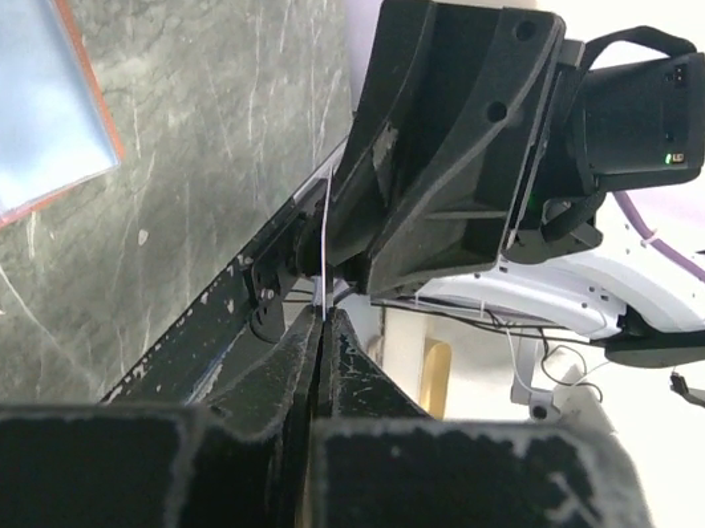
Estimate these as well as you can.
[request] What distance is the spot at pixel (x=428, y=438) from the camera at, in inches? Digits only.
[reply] 1.3
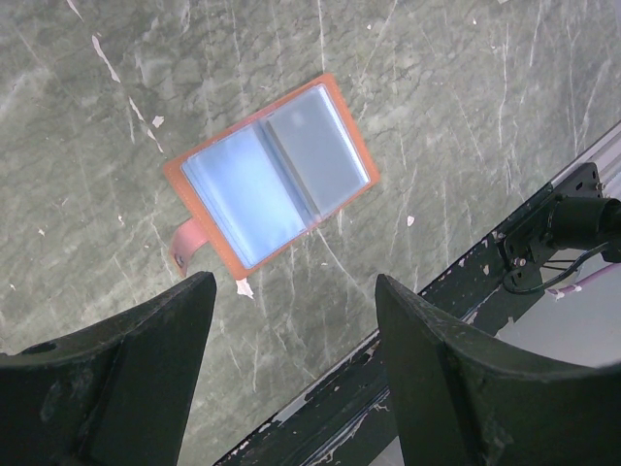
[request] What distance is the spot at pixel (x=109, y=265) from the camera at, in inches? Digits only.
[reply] 10.3
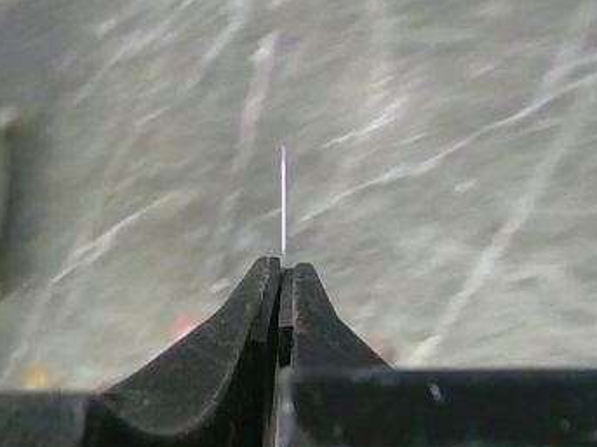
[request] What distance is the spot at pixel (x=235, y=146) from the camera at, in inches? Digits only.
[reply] 18.6
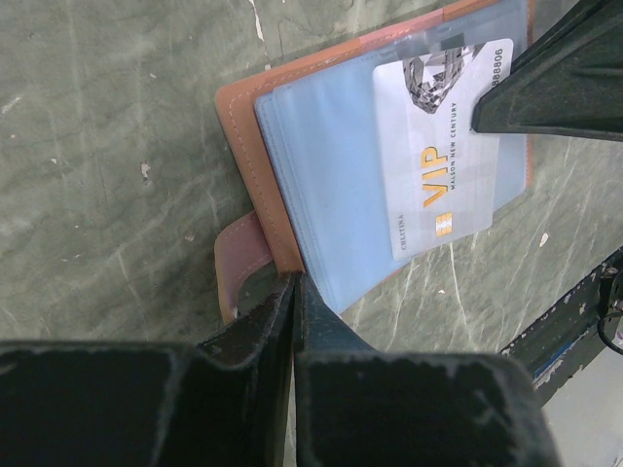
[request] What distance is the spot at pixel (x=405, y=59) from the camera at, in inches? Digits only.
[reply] 5.5
